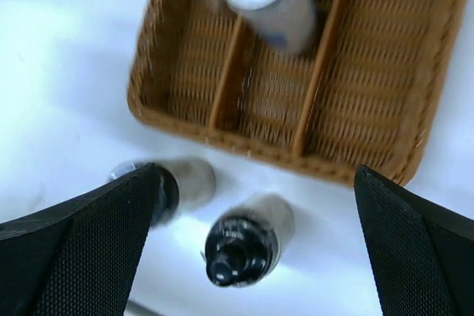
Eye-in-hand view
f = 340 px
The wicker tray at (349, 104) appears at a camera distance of 35.0cm.
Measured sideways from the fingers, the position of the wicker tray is 8.9cm right.
